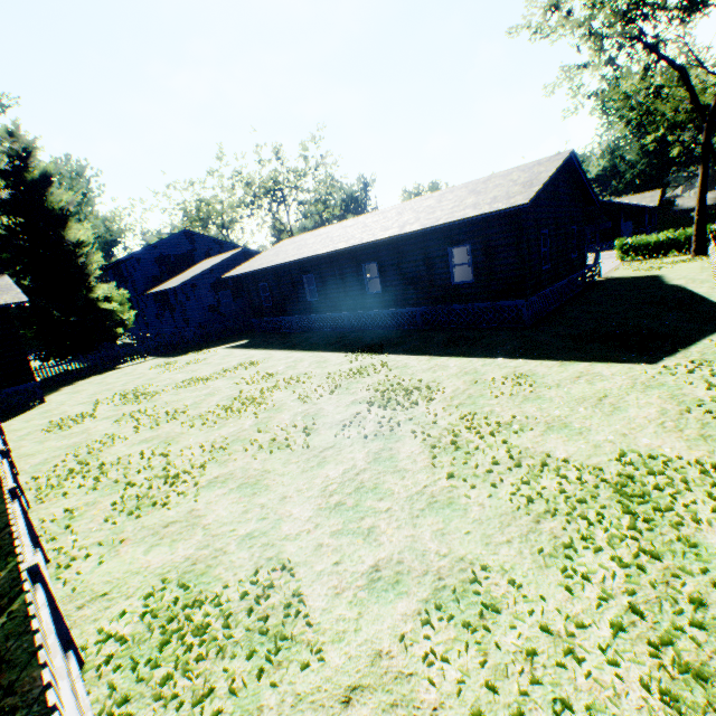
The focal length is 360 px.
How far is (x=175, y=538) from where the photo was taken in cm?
530

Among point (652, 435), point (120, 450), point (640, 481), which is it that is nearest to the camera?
point (640, 481)

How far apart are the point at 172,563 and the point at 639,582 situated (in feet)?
17.7

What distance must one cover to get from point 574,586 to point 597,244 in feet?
86.5

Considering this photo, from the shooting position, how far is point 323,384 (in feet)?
37.8

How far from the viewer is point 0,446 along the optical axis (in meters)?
7.44

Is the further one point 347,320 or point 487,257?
point 347,320

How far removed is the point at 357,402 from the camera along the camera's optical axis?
9.45 metres

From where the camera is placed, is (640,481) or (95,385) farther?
(95,385)

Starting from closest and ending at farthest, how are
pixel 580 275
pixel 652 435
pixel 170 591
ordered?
pixel 170 591 → pixel 652 435 → pixel 580 275

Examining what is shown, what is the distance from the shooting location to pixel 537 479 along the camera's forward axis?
517 cm

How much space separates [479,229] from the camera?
47.1 ft

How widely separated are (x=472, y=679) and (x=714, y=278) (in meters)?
20.9

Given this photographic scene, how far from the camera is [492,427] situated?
22.0 ft

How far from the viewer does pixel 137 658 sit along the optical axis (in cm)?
353

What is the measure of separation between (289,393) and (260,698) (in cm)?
850

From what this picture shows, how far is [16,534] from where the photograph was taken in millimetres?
3773

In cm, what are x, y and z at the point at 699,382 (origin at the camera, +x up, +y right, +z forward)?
(-48, 686, 718)

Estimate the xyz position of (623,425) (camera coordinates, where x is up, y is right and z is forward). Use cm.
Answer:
(-116, 455, 613)

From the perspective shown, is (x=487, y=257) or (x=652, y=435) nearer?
(x=652, y=435)

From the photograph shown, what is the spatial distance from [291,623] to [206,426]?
22.7 feet

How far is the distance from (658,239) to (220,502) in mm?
37214

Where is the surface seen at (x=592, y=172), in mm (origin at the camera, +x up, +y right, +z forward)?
(34425, 43578, 66562)
